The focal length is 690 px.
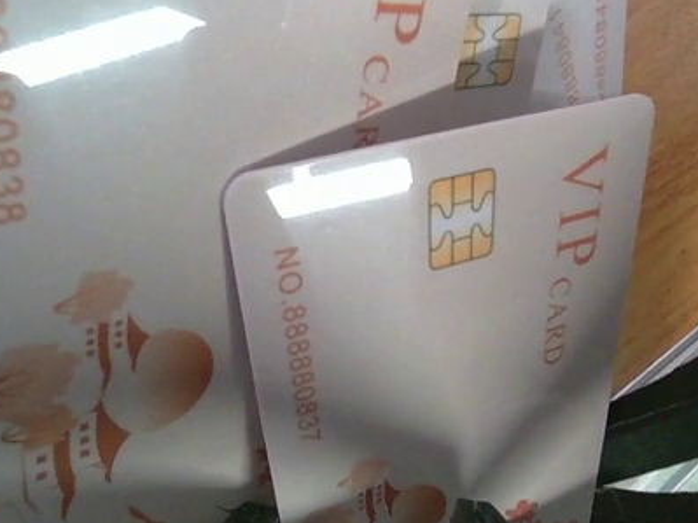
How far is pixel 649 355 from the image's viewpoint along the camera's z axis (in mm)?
155

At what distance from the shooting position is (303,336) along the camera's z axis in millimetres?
79

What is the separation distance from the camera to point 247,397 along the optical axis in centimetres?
8.1

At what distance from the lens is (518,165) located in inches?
3.18

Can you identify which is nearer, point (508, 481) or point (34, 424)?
point (34, 424)

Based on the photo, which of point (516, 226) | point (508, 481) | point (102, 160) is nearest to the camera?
point (102, 160)

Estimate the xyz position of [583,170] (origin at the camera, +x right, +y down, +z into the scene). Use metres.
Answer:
(0.029, -0.011, 0.085)

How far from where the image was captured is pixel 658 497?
12.6 centimetres

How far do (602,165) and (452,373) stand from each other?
1.29 inches

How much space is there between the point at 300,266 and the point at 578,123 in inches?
1.49

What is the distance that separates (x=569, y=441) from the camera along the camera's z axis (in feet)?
0.354

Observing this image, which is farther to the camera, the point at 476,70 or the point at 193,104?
the point at 476,70

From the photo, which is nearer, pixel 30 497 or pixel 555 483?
pixel 30 497

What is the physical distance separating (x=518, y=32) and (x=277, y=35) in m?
0.037

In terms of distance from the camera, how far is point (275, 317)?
76 millimetres

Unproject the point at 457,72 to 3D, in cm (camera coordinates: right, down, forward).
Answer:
(1.3, -2.3, 8.4)

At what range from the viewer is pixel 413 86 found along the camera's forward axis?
8.0 cm

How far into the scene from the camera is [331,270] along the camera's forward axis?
0.076m

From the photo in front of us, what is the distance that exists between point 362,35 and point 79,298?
0.039 metres

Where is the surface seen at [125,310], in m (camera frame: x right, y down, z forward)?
(-0.022, 0.005, 0.069)

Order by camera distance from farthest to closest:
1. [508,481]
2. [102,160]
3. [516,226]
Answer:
[508,481] → [516,226] → [102,160]

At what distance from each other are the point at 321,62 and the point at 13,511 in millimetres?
56

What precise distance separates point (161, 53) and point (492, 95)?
4.5 centimetres
